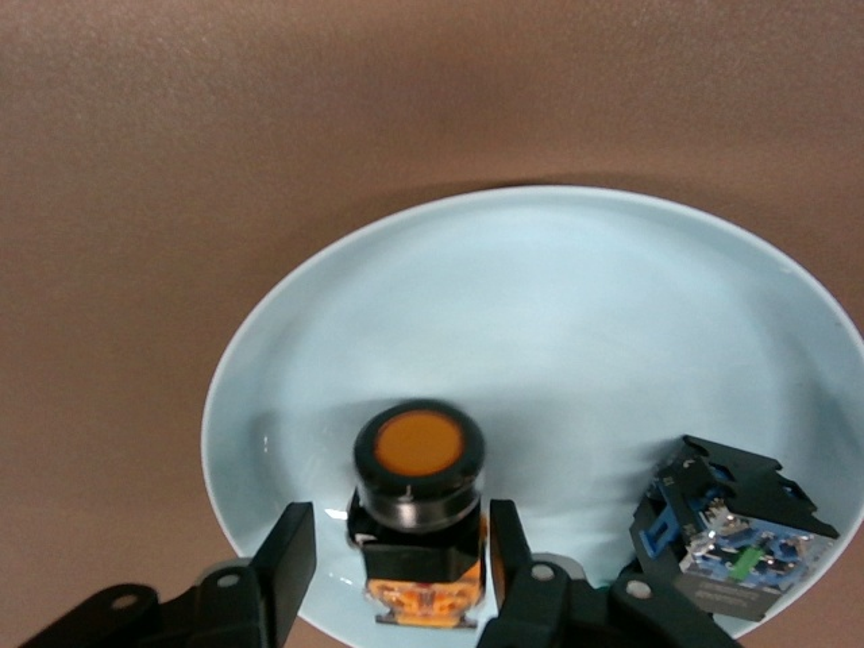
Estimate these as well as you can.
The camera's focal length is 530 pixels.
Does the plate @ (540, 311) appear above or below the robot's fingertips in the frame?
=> In the frame, the plate @ (540, 311) is above the robot's fingertips.
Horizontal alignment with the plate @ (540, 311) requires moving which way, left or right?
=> To bring the tool in line with the plate @ (540, 311), nudge it right.
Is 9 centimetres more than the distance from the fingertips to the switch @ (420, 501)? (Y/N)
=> Y.
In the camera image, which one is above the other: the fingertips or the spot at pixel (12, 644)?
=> In the camera image, the fingertips are above the spot at pixel (12, 644).
